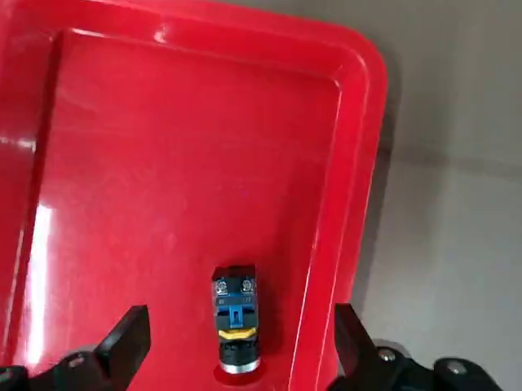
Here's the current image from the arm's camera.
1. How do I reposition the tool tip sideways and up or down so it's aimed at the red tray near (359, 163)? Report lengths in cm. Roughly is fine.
7 centimetres to the right and 7 centimetres up.
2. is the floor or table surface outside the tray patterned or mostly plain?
mostly plain grey
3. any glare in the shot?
Yes, there's a bright streak of reflected light on the left side of the shiny tray.
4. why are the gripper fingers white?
they're not, they're black
